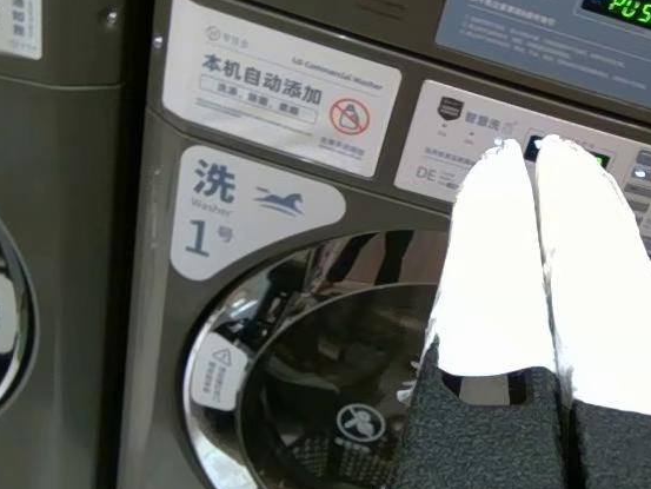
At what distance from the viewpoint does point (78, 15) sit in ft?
2.204

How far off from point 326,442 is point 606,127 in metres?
0.489

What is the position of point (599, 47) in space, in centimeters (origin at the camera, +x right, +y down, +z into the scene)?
(20.7, -15.0, 55.3)

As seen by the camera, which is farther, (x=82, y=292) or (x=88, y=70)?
(x=82, y=292)

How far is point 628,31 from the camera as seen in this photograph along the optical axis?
1.779 feet

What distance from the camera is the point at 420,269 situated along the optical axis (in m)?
0.729

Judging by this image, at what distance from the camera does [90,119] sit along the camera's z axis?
739 millimetres

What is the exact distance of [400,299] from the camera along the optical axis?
76.2cm

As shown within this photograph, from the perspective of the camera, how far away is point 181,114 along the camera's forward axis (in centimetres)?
68.2

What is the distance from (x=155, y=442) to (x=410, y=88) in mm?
549

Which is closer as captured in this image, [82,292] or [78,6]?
[78,6]

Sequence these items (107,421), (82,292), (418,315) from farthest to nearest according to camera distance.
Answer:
(107,421)
(82,292)
(418,315)

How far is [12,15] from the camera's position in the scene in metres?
0.672

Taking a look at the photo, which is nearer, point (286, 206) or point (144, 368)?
point (286, 206)

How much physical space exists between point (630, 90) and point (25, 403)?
0.758 meters

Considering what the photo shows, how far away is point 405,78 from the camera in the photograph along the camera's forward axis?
1.993 ft

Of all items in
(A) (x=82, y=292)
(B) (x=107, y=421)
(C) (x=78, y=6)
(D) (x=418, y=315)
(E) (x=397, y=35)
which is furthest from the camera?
(B) (x=107, y=421)

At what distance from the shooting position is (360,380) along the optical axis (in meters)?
0.835

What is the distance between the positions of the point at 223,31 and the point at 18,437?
2.006 ft

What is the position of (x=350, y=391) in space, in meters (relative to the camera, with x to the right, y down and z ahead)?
(0.029, 0.156, 0.847)

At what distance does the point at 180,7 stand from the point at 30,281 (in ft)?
1.196

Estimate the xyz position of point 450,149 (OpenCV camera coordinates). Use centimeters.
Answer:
(10.4, -8.0, 63.6)

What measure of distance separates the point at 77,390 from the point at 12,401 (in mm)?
69
